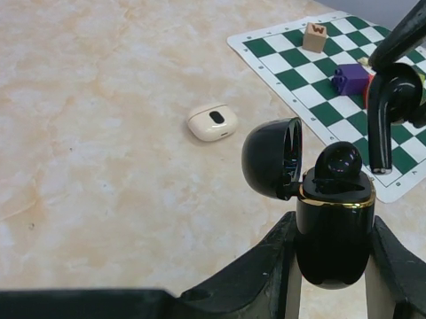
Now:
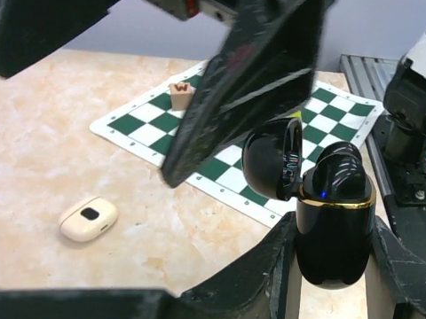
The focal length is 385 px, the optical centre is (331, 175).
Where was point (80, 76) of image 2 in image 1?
out of view
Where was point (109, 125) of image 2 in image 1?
[244, 43]
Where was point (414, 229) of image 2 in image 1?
out of view
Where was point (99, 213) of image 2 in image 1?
[224, 120]
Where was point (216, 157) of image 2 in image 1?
[332, 105]
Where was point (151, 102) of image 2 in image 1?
[284, 34]
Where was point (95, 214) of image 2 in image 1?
[221, 120]
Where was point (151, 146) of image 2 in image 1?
[276, 75]
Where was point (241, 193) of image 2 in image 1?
hidden
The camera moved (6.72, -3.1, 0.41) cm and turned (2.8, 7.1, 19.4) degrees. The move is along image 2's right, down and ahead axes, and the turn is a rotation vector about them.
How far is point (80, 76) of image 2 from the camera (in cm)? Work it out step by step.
Match in image 1: out of view, so can't triangulate
Depth by eye ≈ 60.5 cm
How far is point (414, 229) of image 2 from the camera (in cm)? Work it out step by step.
Match in image 1: out of view, so can't triangulate
Depth by eye ≈ 49.9 cm
